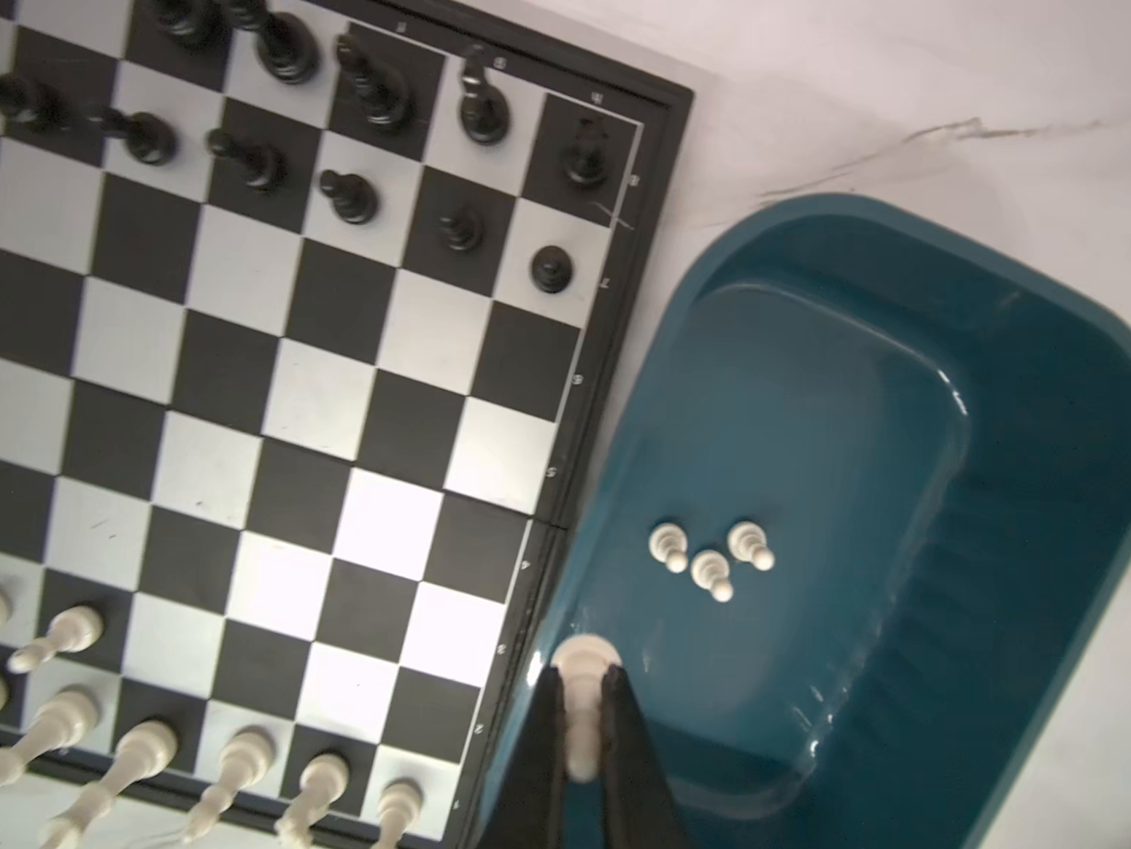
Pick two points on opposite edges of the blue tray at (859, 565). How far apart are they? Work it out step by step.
Physical span ≈ 16.4 cm
Opposite edges: (614, 443), (1071, 671)
Apparent span = √((1071 − 614)² + (671 − 443)²) = 511 px
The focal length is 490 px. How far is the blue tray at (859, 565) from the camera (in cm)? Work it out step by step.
Depth = focal length × physical span ÷ apparent span = 490 × 16.4 ÷ 511 = 15.7 cm
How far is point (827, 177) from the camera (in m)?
0.20
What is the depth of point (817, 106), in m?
0.20
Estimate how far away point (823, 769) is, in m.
0.23
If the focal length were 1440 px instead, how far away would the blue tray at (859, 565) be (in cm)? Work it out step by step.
Depth = focal length × physical span ÷ apparent span = 1440 × 16.4 ÷ 511 = 46.2 cm
